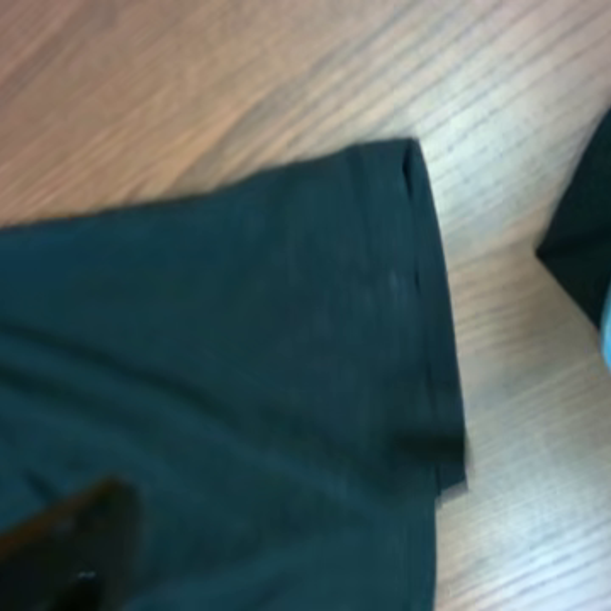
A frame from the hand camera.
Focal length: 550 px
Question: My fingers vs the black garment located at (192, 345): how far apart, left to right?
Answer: For the black garment located at (192, 345): 11.7 centimetres to the left.

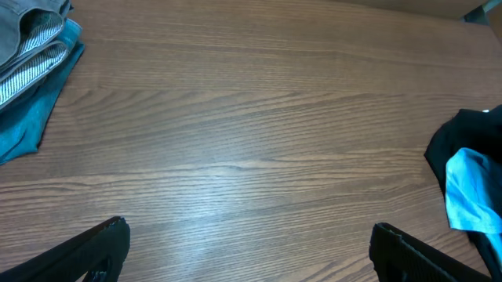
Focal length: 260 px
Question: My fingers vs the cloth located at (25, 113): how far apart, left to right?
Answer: For the cloth located at (25, 113): 26.0 centimetres to the left.

